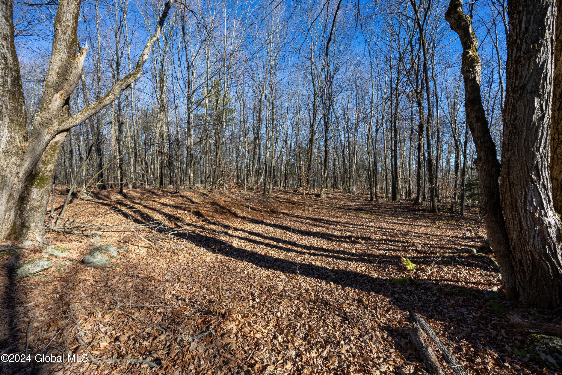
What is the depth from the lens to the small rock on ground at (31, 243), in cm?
365.8
